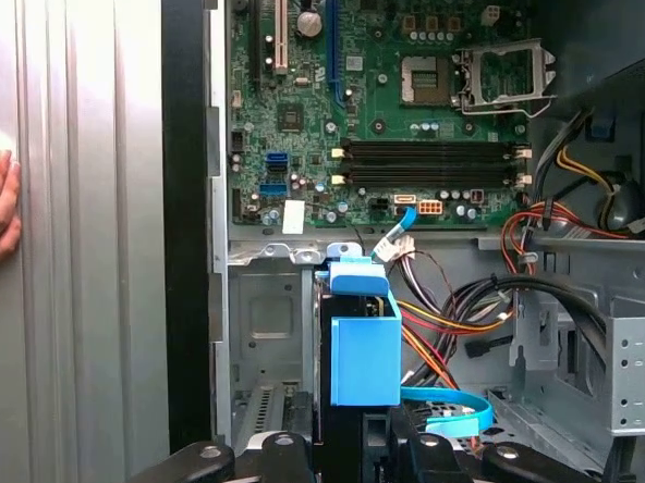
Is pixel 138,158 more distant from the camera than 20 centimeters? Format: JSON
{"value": true}
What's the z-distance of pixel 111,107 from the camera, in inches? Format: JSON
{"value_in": 14.1}
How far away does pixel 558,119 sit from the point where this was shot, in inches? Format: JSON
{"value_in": 14.5}
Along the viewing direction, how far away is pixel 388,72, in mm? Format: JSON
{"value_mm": 351}
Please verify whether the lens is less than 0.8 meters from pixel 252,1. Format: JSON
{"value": true}
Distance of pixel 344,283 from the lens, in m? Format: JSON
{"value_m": 0.124}
